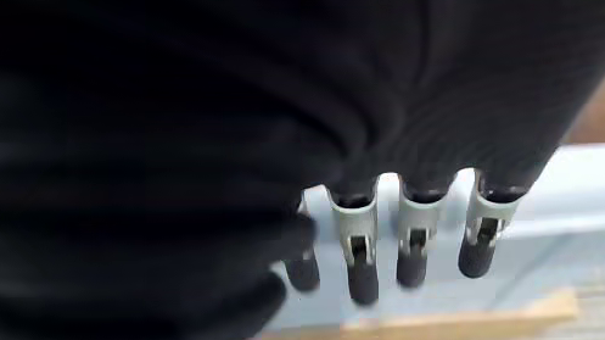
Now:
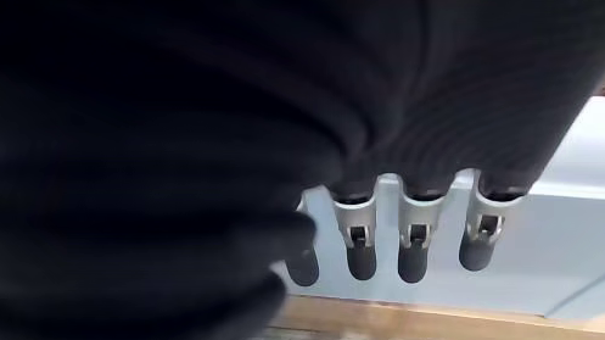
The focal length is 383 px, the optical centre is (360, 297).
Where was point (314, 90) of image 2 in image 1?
on the gripper
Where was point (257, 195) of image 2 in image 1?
on the gripper
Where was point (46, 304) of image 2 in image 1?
on the gripper
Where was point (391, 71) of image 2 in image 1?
on the gripper
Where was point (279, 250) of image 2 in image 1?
on the gripper
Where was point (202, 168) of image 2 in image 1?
on the gripper
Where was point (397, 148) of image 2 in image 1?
on the gripper
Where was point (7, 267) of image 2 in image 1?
on the gripper
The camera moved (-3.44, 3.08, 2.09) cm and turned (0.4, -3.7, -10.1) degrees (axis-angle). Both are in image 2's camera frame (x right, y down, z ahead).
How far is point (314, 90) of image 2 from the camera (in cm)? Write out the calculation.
Same point in image 1: it moves with the camera, so can't triangulate
Estimated depth ≈ 5.7 cm
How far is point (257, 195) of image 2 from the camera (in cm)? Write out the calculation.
Same point in image 1: it moves with the camera, so can't triangulate
Estimated depth ≈ 6.5 cm
